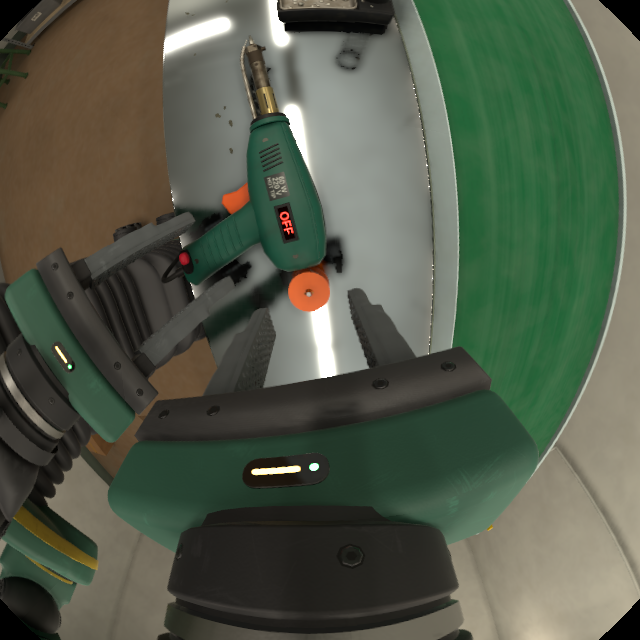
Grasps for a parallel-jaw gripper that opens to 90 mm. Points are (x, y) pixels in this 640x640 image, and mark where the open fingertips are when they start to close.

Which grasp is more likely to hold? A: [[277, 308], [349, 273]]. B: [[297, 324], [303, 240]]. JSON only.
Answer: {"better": "A", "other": "blocked"}

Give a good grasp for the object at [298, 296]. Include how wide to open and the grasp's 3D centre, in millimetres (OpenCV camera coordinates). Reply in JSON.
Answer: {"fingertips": [[279, 296], [340, 273]], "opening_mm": 61, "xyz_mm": [-10, -33, 238]}

